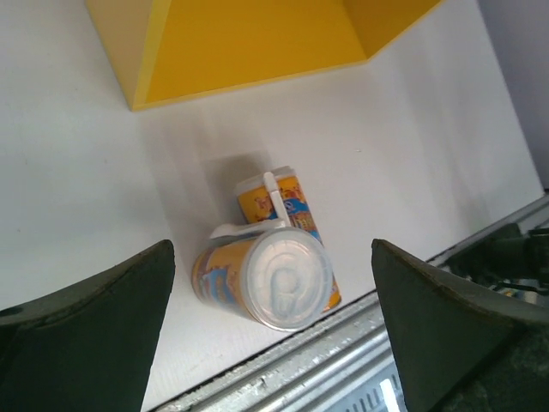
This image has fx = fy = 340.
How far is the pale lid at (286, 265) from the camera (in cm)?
21.5
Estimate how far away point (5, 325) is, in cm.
6.1
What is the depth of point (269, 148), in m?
0.390
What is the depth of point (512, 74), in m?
0.705
